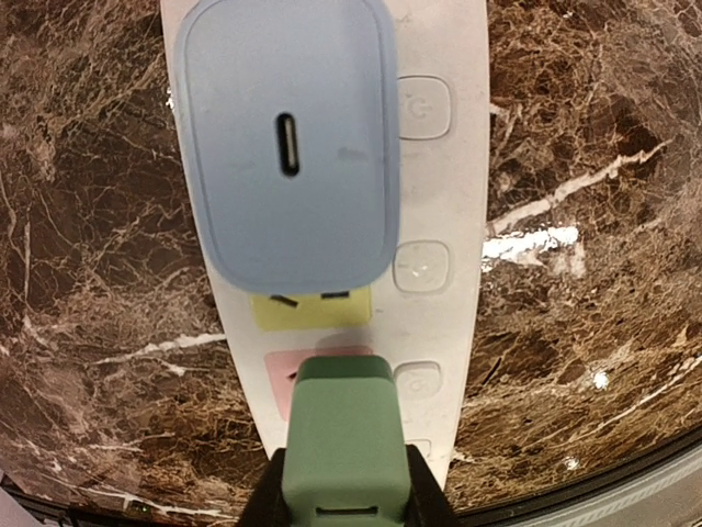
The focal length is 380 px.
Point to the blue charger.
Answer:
[287,143]

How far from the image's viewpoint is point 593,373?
0.164 meters

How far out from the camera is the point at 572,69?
10.0cm

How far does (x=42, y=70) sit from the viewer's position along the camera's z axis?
9.5cm

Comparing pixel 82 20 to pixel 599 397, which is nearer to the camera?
pixel 82 20

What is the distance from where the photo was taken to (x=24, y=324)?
0.483 feet

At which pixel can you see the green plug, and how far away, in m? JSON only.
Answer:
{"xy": [338, 422], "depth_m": 0.078}

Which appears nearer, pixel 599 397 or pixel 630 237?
pixel 630 237

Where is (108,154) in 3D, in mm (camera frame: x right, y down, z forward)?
(-83, -39, 112)

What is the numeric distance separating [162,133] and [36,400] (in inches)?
7.82

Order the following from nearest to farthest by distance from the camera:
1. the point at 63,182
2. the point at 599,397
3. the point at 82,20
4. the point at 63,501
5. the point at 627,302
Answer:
the point at 82,20, the point at 63,182, the point at 627,302, the point at 599,397, the point at 63,501

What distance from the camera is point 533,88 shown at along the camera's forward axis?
0.104 meters

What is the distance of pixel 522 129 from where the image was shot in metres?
0.111

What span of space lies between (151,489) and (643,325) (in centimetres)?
32.6

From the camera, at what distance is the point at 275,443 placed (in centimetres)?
13.3

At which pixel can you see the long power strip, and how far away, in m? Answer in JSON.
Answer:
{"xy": [445, 154], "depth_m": 0.086}

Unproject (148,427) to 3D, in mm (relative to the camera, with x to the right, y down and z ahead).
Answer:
(-108, 91, 178)

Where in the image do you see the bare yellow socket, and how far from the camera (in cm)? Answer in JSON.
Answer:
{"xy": [312, 309], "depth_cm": 10.5}

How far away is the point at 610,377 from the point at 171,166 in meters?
0.233

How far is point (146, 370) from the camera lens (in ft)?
0.517

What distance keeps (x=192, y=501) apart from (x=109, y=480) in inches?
2.71
